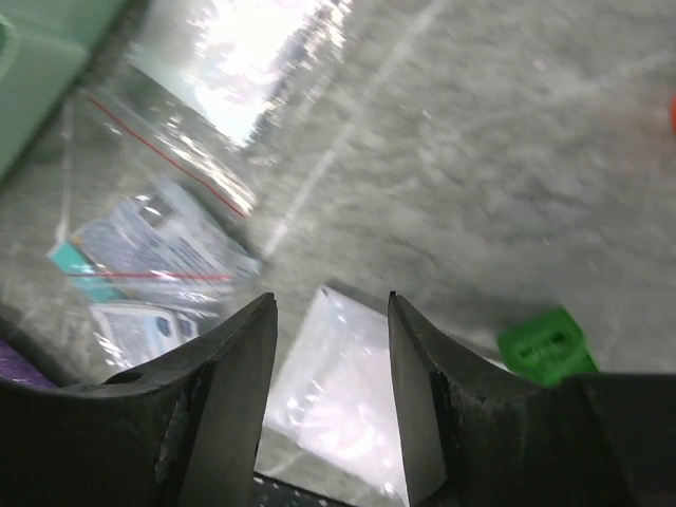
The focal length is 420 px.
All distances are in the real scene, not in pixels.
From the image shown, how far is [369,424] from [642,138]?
17.9 centimetres

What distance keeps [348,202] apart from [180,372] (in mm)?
129

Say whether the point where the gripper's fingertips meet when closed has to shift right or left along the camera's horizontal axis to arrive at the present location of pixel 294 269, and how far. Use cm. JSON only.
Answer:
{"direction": "left", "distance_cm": 2.1}

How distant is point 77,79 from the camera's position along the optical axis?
0.657ft

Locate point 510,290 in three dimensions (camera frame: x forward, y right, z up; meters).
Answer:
(0.193, 0.077, -0.018)

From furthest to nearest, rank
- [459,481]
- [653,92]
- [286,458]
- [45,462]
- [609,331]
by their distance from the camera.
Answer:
[286,458] → [609,331] → [653,92] → [459,481] → [45,462]

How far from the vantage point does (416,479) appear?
8.7 centimetres

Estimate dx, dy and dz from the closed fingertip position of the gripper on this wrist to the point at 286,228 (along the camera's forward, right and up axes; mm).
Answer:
(54, -24, 30)

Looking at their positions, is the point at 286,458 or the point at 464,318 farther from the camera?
the point at 286,458

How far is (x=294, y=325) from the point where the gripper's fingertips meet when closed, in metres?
0.075

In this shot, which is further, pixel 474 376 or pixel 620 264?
pixel 620 264

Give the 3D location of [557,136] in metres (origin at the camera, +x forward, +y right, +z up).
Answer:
(0.172, 0.088, 0.048)

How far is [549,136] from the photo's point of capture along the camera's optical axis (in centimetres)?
17.3

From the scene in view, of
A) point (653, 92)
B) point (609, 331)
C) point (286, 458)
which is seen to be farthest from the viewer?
point (286, 458)

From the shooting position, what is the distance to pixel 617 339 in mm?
191

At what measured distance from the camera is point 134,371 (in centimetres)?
8.0

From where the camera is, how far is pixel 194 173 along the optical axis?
20.3cm

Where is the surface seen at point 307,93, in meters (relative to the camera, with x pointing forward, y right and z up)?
(0.184, -0.017, 0.070)

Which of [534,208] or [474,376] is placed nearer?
[474,376]

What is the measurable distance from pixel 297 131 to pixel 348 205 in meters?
0.041

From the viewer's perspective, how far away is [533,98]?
17.0cm

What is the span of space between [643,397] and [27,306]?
30.2 centimetres

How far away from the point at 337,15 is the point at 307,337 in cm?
14.9

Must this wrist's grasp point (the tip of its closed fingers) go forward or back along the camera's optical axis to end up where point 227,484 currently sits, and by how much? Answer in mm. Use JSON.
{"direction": "back", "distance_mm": 59}

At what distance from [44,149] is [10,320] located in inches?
4.44

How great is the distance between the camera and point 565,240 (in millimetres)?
183

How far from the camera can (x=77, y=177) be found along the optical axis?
0.215 metres
